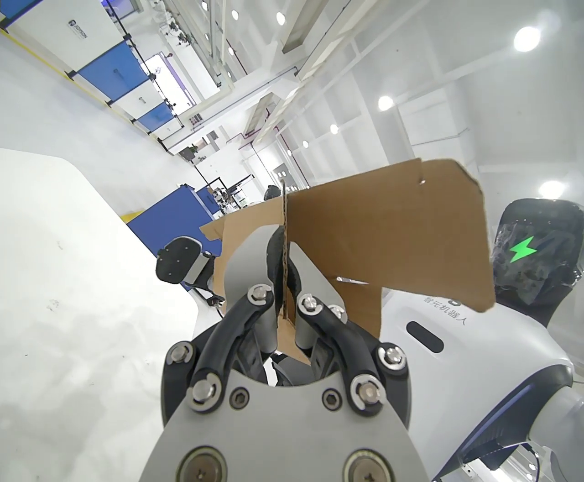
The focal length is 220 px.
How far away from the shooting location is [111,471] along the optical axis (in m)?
0.238

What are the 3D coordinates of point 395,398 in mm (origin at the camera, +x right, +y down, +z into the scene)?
(33, 44, 61)

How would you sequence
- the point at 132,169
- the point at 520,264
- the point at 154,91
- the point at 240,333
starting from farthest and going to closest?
the point at 154,91 → the point at 132,169 → the point at 520,264 → the point at 240,333

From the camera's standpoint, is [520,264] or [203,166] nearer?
[520,264]

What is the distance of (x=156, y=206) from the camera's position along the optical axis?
143.9 cm

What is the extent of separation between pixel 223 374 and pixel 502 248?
1.987 feet

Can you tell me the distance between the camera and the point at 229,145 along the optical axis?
661.8 cm

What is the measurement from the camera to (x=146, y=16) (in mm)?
4577

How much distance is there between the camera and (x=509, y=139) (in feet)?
9.083

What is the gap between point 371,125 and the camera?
446.4 centimetres

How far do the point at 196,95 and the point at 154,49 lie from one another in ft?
4.389

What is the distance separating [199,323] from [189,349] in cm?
244.1

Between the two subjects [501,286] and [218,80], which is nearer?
[501,286]

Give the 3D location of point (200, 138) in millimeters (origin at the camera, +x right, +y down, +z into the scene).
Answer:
(-2373, -3051, 6046)

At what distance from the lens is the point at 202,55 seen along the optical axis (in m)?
5.712

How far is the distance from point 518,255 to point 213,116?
650.3 cm

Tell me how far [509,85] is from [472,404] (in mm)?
4009

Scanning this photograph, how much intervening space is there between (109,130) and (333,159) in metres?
5.098

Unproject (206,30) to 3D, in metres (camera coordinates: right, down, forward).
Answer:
(-2.127, -5.905, 5.562)

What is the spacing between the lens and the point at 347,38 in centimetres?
367.6

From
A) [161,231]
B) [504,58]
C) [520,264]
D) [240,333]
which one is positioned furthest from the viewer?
[504,58]

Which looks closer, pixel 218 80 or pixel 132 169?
pixel 132 169

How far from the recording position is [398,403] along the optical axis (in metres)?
0.060
